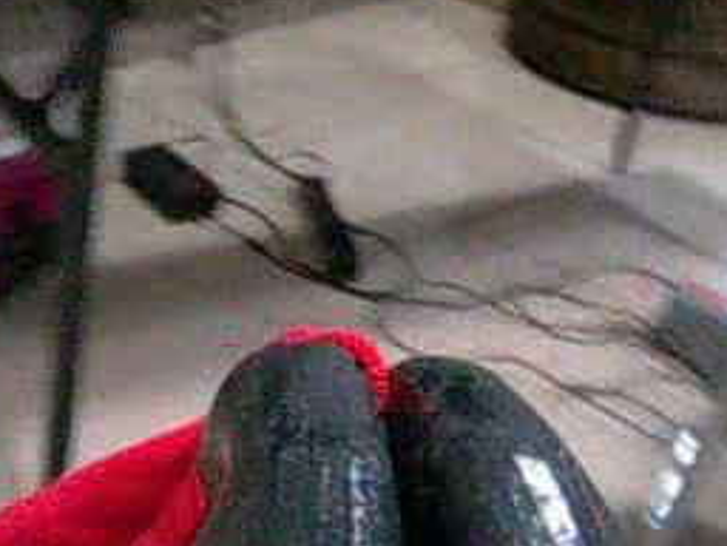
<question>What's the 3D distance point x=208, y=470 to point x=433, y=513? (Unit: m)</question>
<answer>0.020</answer>
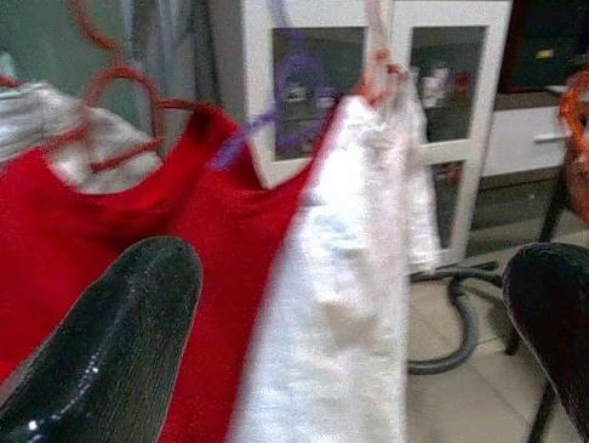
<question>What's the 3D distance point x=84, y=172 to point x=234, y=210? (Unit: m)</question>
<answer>0.111</answer>
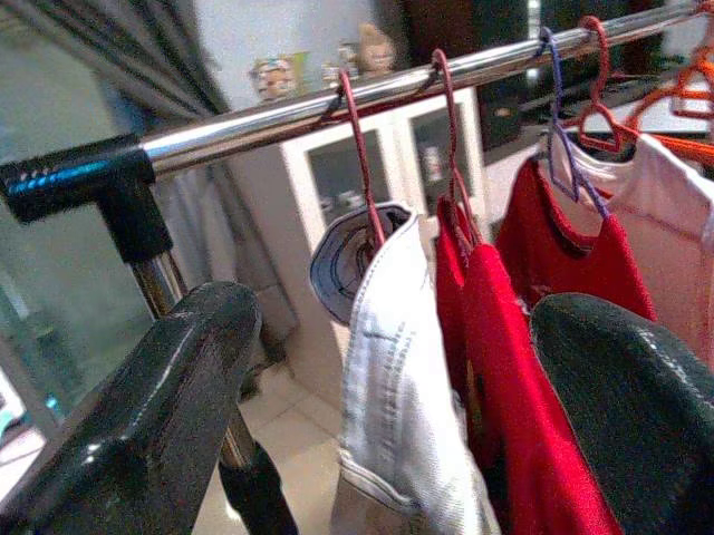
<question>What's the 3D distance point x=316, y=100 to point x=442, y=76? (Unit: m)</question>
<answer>0.095</answer>
